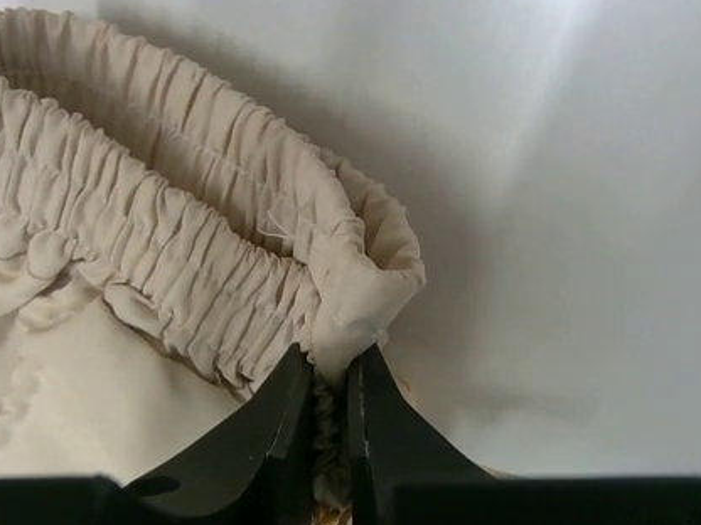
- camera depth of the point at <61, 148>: 150 mm
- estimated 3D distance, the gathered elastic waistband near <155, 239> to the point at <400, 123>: 62 mm
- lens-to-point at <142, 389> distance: 165 mm
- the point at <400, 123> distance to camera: 145 mm
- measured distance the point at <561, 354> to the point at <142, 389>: 102 mm
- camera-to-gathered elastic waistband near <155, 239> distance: 154 mm
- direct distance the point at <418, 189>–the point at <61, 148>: 81 mm
